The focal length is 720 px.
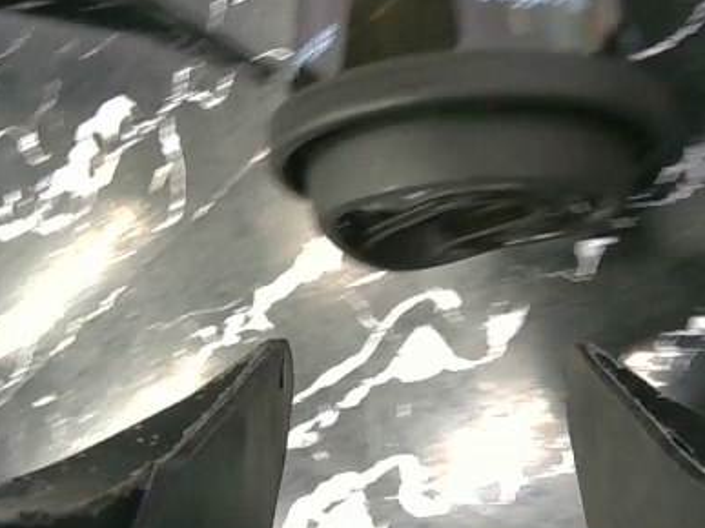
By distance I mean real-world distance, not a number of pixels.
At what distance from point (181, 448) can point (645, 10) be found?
0.527 feet

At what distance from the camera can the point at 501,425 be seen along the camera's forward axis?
0.678ft

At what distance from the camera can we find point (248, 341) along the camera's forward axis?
25.7 cm

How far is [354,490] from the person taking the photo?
0.23 meters

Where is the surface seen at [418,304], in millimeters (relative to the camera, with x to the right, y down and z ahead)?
(21, 13, 220)

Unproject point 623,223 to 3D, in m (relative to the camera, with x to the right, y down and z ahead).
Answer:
(0.073, -0.011, 0.186)

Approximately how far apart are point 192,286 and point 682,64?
0.18 meters

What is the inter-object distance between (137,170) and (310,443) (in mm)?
124

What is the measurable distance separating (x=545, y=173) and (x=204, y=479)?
0.07 m

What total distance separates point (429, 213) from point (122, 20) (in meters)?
0.07

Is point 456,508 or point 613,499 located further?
point 456,508

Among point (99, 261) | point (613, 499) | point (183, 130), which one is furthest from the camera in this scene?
point (99, 261)

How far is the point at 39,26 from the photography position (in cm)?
31.1

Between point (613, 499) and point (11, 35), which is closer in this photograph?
point (613, 499)

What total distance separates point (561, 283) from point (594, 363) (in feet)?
0.24

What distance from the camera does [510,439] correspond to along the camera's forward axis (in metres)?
0.20

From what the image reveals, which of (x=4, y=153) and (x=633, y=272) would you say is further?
(x=4, y=153)

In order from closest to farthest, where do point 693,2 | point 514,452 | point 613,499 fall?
point 613,499, point 693,2, point 514,452

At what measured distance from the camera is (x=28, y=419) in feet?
1.06

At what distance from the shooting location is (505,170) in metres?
0.12

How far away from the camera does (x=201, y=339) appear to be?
0.27 metres

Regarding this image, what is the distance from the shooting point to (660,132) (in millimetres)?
134

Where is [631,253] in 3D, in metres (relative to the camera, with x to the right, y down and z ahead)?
(0.075, -0.003, 0.185)
